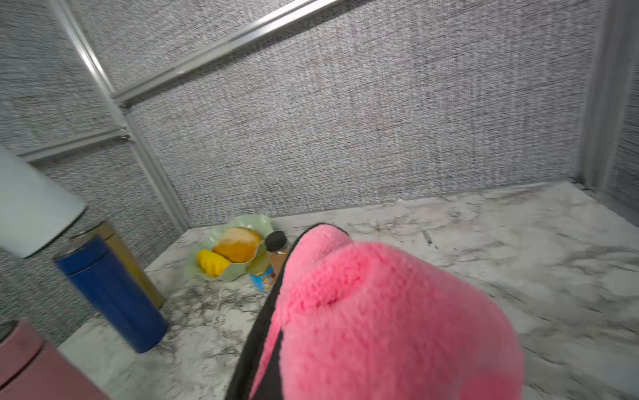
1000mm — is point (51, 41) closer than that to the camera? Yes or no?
yes
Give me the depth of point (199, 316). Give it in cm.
47.5
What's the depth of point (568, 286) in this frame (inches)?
12.1
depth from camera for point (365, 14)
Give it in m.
0.462
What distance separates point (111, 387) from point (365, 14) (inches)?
31.9
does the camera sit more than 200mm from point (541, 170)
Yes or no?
yes
